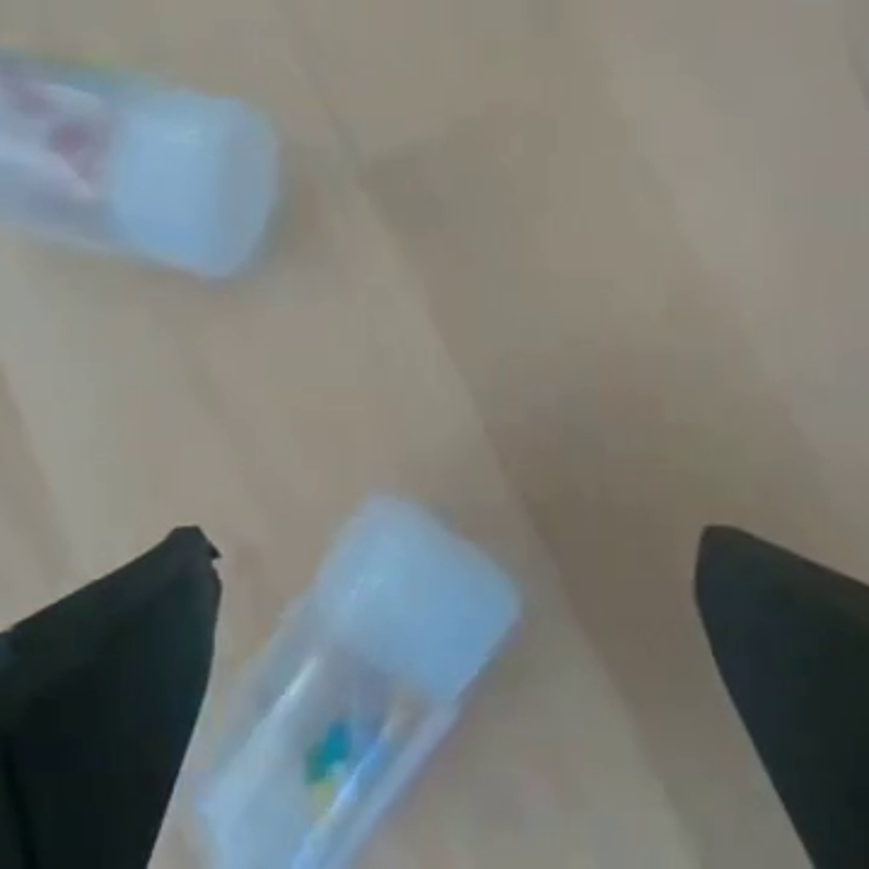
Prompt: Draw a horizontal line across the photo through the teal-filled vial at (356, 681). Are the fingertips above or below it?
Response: above

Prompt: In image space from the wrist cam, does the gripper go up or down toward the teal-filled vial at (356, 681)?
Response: down

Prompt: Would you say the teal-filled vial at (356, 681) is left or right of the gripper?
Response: left

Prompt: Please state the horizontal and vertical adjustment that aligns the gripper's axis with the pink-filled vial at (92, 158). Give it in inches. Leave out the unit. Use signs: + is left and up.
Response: [+2.5, +2.1]

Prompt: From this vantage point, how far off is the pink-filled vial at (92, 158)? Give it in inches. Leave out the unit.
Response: 5.4

